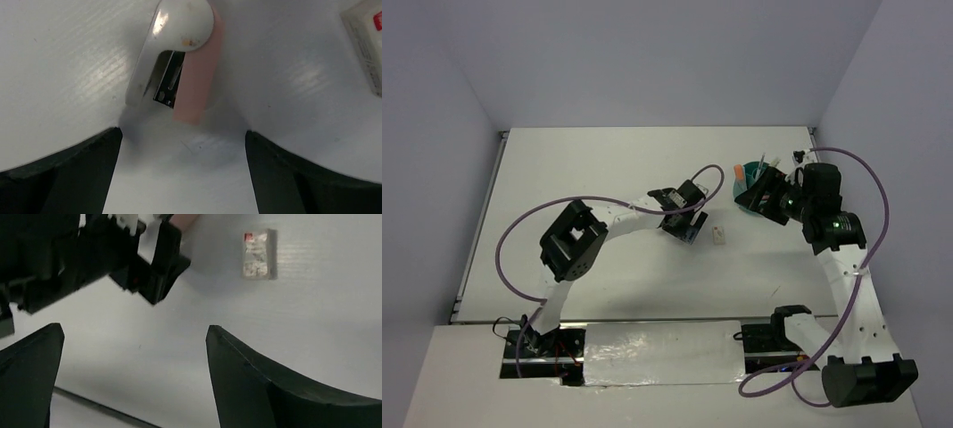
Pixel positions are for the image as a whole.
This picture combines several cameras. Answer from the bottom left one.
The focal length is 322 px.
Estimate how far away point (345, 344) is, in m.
0.31
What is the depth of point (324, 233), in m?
0.32
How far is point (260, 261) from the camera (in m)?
0.34
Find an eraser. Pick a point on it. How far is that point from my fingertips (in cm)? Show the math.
Where the fingertips would meet: at (132, 331), depth ≈ 14.9 cm
Eraser: at (258, 252), depth ≈ 34.3 cm
Ahead = object depth − fingertip depth = 34.3 − 14.9 = 19.4 cm
Right of the fingertips ≈ 12.7 cm
Down from the fingertips ≈ -5.9 cm
Straight-line distance = √(ahead² + right² + down²) = √(19.4² + 12.7² + (-5.9)²) = 23.9 cm
